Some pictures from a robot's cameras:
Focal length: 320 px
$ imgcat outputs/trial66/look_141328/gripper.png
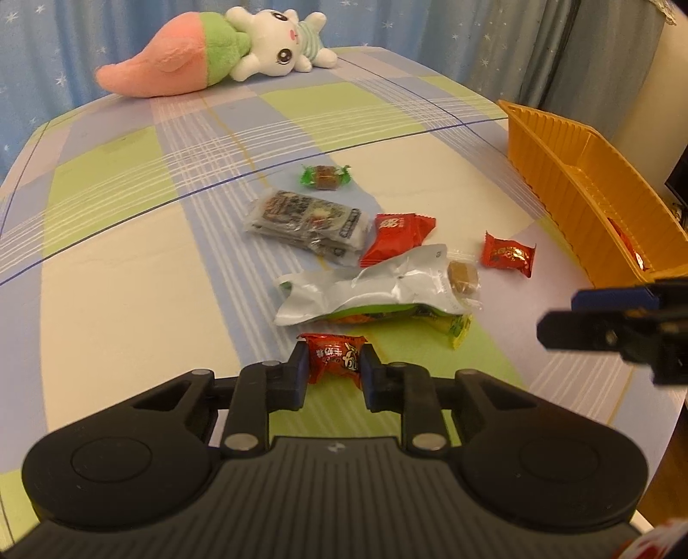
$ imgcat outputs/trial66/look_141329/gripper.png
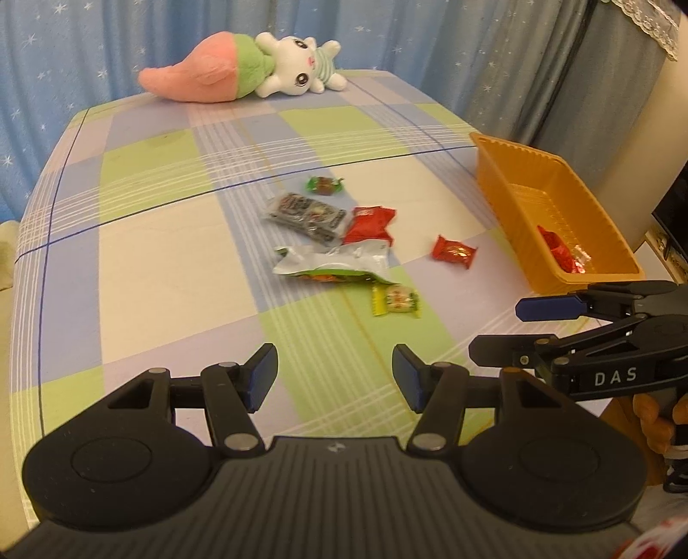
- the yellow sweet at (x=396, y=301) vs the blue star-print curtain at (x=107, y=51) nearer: yellow sweet
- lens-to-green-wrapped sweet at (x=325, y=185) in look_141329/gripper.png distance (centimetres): 36
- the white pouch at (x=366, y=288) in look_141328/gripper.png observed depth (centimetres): 18
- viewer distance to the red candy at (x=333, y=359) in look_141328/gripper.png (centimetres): 15
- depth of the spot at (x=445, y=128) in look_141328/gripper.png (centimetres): 37
